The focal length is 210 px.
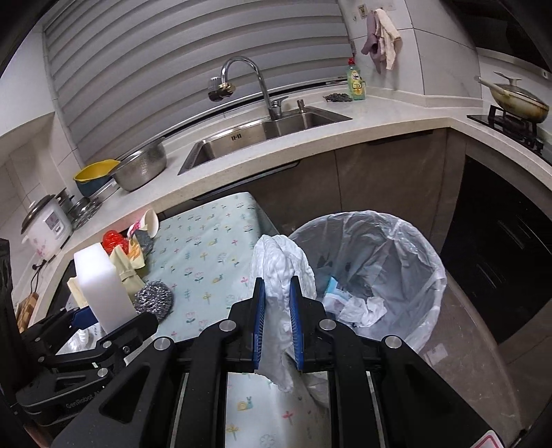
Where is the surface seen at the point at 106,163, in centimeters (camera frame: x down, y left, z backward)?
(-37.2, 93.2, -84.3)

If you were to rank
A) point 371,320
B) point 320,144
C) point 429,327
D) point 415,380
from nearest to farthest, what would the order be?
1. point 415,380
2. point 429,327
3. point 371,320
4. point 320,144

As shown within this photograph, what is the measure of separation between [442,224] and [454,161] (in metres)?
0.33

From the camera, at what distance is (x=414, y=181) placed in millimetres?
660

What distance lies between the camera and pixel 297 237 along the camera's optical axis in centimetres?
33.8

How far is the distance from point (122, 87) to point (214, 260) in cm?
108.3

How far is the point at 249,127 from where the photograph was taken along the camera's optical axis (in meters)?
0.89

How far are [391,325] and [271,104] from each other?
2.992 ft

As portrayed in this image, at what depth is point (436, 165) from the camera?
0.63 m

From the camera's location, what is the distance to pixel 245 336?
0.07 metres

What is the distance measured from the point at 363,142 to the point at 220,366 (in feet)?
2.02

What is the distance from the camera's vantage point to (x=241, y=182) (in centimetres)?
52.9

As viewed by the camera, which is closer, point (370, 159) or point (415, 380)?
point (415, 380)

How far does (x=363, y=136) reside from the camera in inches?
20.14

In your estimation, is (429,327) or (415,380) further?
(429,327)

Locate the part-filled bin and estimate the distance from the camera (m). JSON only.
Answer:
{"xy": [424, 247], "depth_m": 0.257}

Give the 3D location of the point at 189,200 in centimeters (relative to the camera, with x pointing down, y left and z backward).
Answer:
(-8.4, 23.1, -52.6)

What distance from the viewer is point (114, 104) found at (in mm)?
717
